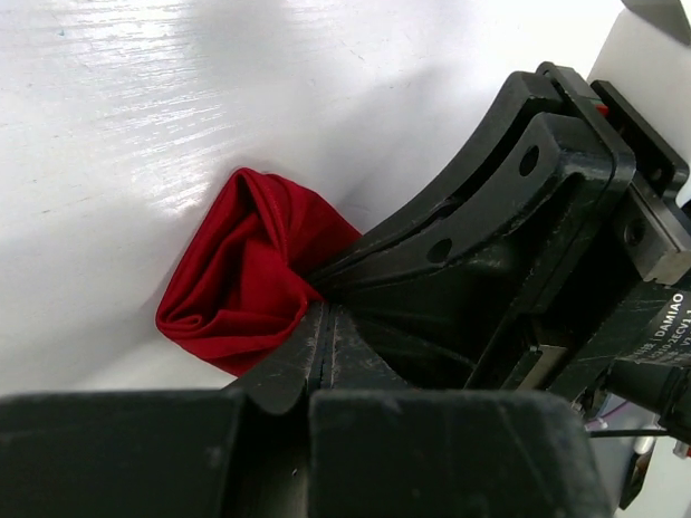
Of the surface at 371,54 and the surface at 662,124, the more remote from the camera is the surface at 371,54.
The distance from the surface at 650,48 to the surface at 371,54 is nine centimetres.
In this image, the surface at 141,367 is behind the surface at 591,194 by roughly five centimetres.
